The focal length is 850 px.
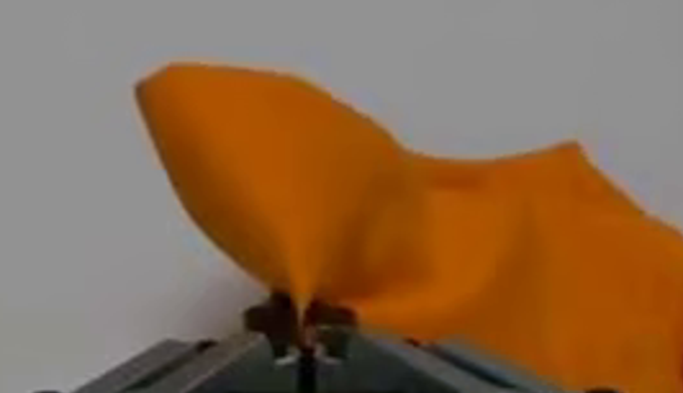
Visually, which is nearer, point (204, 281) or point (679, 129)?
point (204, 281)

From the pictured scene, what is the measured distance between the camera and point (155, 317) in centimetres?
34.9

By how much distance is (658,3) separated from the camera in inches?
20.59

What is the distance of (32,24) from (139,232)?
0.149m

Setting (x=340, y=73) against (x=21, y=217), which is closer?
(x=21, y=217)

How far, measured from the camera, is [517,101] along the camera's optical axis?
454mm

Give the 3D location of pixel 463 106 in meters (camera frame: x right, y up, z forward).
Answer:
(0.063, 0.048, 0.448)

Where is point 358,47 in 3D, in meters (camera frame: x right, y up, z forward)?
(0.008, 0.082, 0.462)

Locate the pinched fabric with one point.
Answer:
(314, 237)

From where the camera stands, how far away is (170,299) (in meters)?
0.355

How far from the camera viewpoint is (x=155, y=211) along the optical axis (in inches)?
14.90

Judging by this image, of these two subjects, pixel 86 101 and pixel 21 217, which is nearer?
pixel 21 217

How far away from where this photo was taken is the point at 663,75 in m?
0.484

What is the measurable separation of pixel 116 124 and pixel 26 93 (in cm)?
5.0

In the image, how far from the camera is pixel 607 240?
38.0cm

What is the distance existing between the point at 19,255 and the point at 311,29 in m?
0.203

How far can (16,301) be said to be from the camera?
13.47 inches

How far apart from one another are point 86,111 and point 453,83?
0.193 meters
